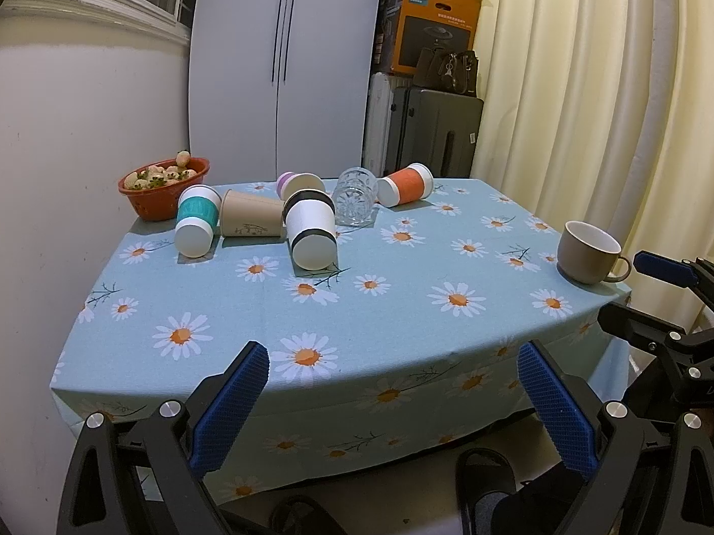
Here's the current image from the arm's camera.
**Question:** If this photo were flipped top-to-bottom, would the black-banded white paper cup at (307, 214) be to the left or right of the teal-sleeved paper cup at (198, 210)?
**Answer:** Right

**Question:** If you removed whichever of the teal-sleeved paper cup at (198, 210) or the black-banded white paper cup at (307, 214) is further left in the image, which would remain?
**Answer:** The black-banded white paper cup

